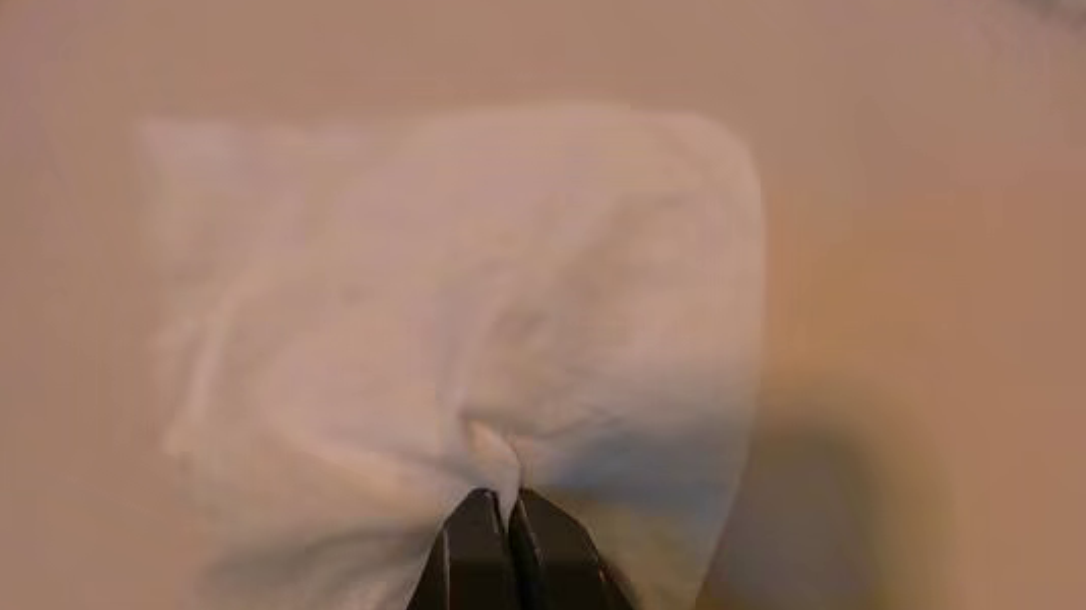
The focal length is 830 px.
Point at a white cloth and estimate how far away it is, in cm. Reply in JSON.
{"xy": [419, 312], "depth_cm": 10.6}
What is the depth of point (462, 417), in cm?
10.3
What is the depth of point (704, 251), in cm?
10.5
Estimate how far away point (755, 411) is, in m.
0.106
